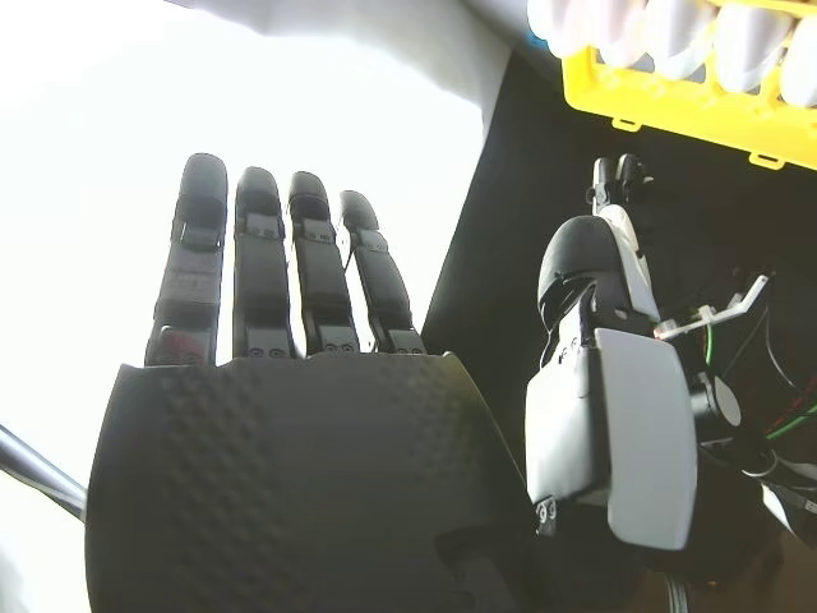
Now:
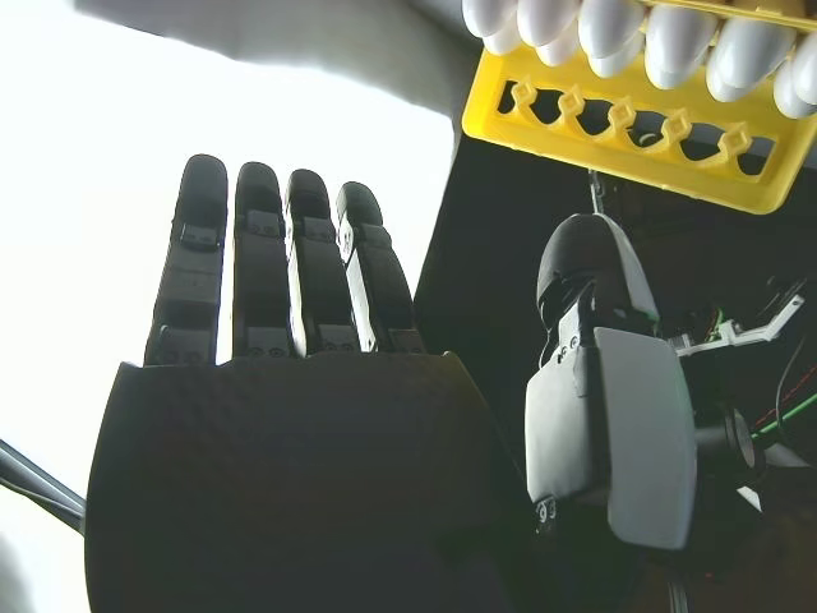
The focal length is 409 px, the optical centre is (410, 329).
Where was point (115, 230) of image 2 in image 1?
[131, 211]
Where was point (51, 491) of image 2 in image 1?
[55, 481]
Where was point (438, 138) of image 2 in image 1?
[466, 128]
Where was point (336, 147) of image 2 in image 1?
[364, 133]
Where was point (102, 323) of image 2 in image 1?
[114, 309]
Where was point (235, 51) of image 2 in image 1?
[266, 25]
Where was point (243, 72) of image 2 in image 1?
[273, 48]
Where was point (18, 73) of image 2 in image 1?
[35, 36]
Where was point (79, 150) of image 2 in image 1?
[97, 123]
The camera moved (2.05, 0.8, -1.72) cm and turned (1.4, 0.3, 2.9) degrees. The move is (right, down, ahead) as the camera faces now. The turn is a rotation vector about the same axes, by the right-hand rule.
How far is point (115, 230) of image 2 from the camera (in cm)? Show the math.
Match in image 1: (131, 211)
Lens distortion: too large to triangulate
Depth ≈ 31.4 cm
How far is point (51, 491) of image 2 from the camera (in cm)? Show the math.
Match in image 1: (55, 481)
Lens distortion: too large to triangulate
Depth ≈ 31.3 cm
